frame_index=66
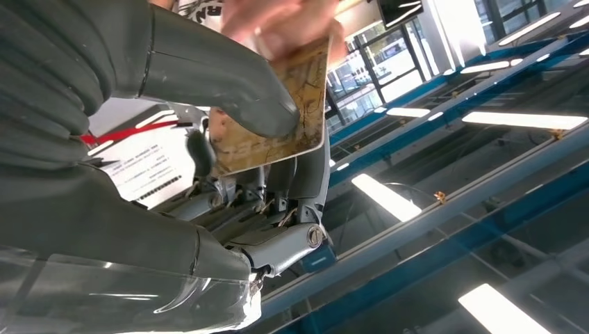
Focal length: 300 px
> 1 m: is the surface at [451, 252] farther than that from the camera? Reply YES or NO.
YES
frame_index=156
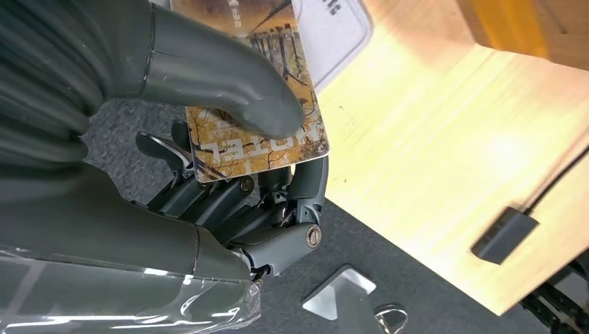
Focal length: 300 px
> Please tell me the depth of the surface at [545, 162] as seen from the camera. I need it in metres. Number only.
0.31
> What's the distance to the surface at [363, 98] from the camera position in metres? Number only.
0.22
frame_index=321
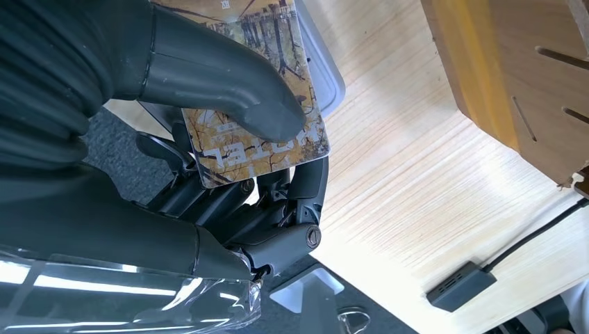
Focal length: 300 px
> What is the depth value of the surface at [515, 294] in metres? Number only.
0.42
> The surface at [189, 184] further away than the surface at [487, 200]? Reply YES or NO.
NO
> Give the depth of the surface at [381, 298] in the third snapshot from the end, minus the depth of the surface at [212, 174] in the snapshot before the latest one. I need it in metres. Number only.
2.15
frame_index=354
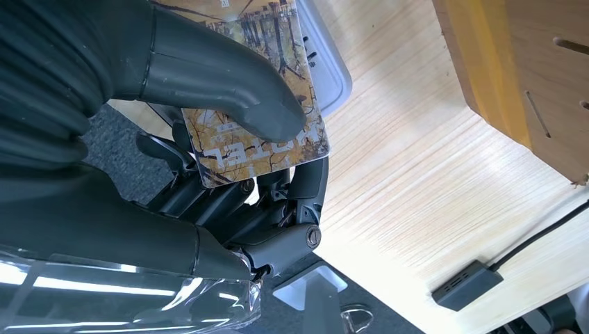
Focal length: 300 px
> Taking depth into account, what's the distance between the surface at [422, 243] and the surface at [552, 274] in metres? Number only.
0.25
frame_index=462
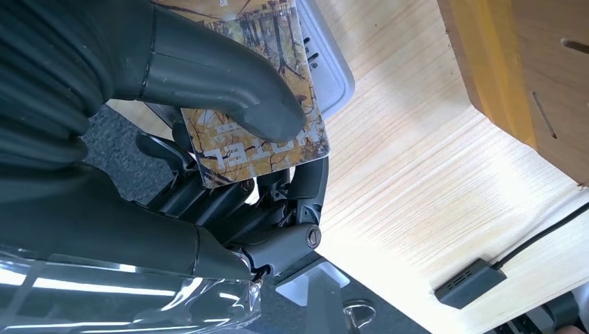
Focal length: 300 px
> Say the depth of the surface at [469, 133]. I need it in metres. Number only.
0.22
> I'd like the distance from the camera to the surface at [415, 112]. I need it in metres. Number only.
0.20
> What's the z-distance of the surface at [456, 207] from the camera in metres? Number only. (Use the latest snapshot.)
0.27
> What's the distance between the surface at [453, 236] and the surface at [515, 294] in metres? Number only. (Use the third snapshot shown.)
0.22
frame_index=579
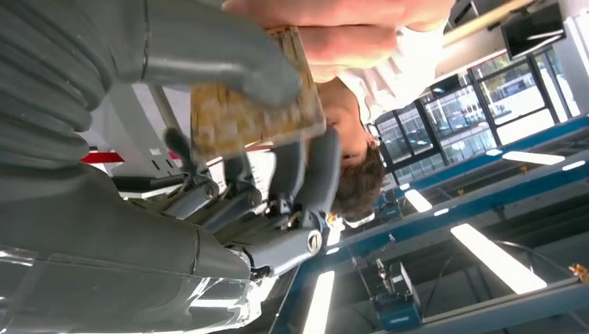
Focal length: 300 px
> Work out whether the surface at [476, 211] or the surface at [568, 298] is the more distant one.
surface at [476, 211]
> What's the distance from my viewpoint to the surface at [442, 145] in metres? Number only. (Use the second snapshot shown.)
0.26
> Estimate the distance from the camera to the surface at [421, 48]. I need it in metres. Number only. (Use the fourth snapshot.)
0.18
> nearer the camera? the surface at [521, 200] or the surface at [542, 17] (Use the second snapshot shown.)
surface at [542, 17]
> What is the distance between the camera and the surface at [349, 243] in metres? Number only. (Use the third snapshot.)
0.27
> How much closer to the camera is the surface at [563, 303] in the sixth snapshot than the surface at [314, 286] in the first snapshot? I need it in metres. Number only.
0.61
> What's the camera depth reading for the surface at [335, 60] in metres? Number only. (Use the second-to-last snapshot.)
0.14
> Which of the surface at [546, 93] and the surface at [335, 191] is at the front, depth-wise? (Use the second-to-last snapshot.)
surface at [546, 93]
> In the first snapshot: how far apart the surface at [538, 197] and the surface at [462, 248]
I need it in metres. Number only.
0.60
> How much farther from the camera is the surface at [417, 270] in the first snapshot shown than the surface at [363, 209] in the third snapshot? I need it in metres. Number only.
1.96
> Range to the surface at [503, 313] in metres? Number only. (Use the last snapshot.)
1.89
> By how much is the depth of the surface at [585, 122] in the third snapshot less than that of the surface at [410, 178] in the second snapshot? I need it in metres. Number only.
0.16
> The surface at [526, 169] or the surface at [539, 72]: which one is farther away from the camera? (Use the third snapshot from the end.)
surface at [526, 169]
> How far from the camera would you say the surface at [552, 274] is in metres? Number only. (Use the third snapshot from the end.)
0.40
